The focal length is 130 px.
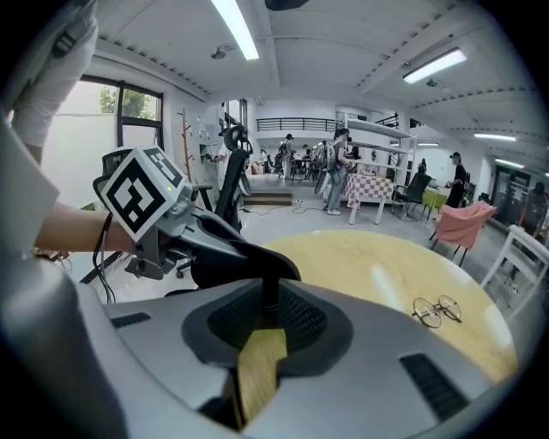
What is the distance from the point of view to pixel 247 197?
3095 mm

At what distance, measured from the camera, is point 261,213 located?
2527mm

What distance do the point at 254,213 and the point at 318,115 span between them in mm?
5394

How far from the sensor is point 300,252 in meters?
0.26

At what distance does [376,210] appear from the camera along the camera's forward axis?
7.971ft

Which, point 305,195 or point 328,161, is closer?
point 328,161

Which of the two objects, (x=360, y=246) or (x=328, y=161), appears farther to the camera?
(x=328, y=161)

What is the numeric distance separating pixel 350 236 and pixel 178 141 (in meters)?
3.13

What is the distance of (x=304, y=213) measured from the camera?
7.899 feet

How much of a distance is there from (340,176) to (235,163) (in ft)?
5.86

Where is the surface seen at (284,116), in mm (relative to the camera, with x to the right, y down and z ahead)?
(509, -4393, 4801)

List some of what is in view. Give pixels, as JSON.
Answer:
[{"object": "case", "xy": [257, 270]}]

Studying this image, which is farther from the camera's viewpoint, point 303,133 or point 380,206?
point 303,133

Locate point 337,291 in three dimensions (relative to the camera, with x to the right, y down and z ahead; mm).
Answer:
(97, 111, 168)

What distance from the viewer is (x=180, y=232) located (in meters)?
0.12

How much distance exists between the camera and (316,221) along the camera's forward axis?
2.07 m

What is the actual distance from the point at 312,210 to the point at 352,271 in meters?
2.41

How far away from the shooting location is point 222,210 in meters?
0.81
